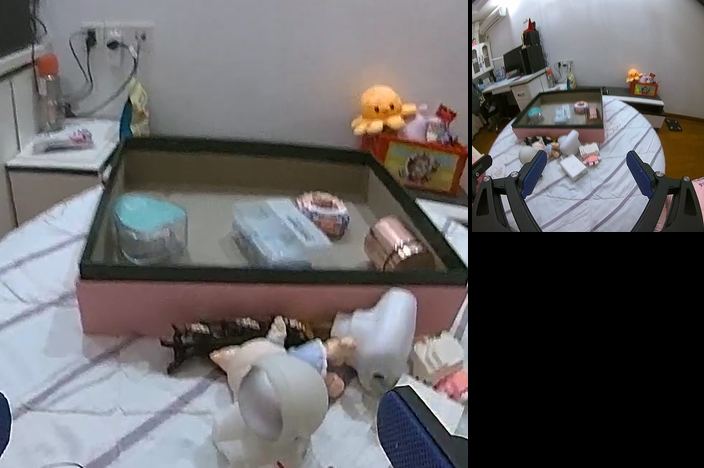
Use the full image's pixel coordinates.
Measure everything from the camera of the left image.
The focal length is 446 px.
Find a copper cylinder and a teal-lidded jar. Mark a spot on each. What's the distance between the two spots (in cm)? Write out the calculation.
Copper cylinder: pixel (399, 245), depth ≈ 33.1 cm
Teal-lidded jar: pixel (149, 227), depth ≈ 34.2 cm
Offset across the image ≈ 20.1 cm
Depth offset = 34.2 − 33.1 = 1.1 cm
Distance = √(offset across the image² + depth offset²) = √(20.1² + 1.1²) = 20.1 cm
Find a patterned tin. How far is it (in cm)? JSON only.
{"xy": [321, 213], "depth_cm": 40.2}
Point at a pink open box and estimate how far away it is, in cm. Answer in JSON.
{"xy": [201, 304], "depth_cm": 28.7}
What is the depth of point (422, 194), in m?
1.24
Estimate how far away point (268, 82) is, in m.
1.37
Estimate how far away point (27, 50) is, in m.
1.25
